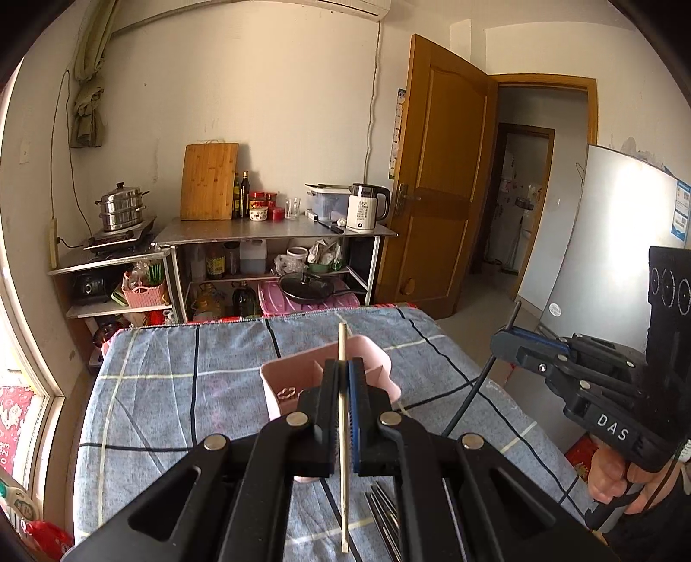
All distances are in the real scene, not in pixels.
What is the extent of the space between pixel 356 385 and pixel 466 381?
0.46 meters

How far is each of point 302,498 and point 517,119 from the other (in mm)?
3511

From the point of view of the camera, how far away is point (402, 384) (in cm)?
45.0

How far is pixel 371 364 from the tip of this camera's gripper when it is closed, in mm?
222

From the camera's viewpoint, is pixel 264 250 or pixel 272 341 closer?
pixel 272 341

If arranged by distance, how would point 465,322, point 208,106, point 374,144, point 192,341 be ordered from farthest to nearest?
point 465,322
point 374,144
point 208,106
point 192,341

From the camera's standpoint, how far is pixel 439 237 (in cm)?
164.4

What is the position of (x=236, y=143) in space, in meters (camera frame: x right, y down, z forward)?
(-0.574, -0.841, 1.193)

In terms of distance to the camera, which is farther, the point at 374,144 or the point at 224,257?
the point at 374,144

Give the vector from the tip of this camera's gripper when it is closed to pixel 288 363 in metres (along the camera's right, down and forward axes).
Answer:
(-0.061, 0.042, 0.168)

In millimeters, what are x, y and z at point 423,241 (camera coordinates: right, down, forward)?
(515, -355, 1598)

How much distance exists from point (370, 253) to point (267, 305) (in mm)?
641

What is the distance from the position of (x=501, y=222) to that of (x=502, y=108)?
1588mm

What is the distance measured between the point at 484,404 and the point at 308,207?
1.44 meters

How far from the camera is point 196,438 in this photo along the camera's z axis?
30.1 centimetres

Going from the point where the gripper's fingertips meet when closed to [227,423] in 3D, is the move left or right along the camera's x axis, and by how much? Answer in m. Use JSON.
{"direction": "left", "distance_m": 0.167}

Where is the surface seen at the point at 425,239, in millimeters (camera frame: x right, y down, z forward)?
(535, -366, 1604)

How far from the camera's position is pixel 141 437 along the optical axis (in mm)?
269

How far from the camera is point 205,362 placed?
1.440ft

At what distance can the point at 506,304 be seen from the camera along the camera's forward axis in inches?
98.75

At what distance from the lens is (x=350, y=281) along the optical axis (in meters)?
1.67

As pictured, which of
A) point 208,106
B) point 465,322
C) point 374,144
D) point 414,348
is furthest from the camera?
point 465,322

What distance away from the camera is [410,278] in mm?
1712

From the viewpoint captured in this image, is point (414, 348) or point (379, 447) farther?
point (414, 348)

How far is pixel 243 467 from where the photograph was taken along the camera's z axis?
62 millimetres

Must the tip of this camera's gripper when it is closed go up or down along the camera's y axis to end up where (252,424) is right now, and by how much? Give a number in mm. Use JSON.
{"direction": "down", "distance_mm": 152}

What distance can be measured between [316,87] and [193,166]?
2.788ft
